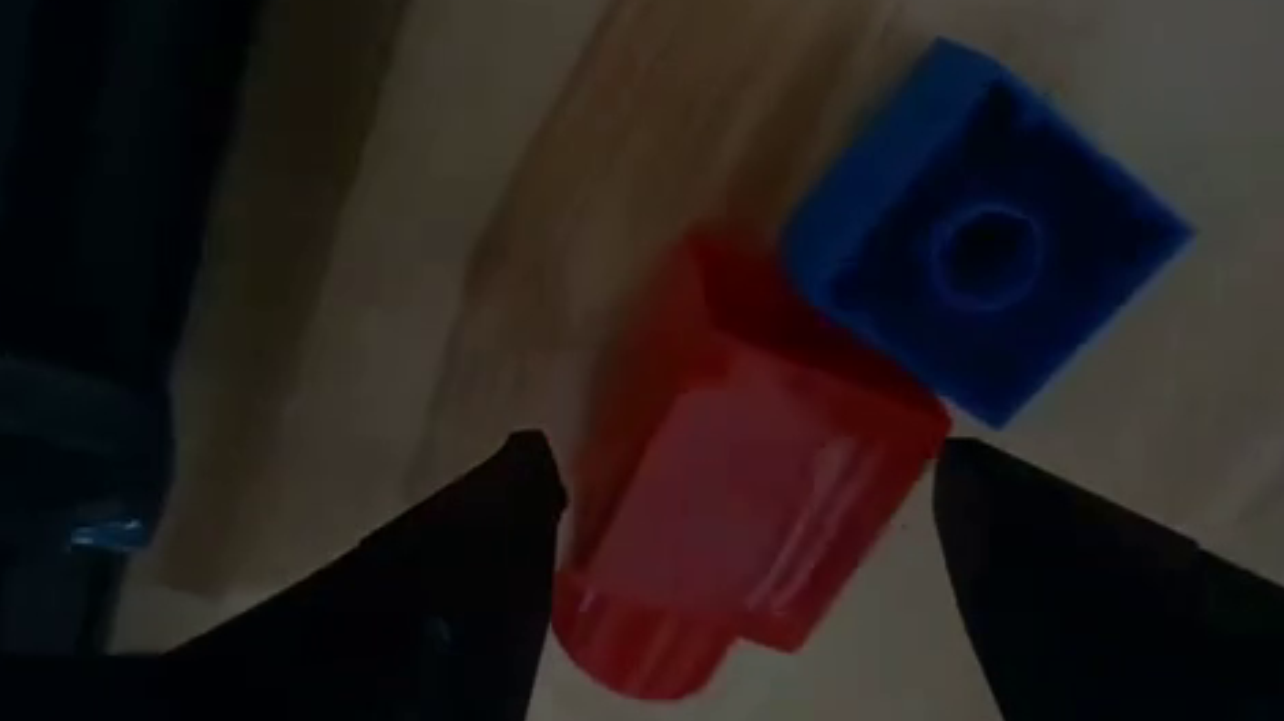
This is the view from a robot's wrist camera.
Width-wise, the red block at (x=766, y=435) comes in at 36 mm.
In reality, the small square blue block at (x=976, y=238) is 35 mm wide.
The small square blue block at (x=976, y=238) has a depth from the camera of 97 mm.
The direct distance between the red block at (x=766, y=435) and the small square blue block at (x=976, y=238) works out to 32 mm.
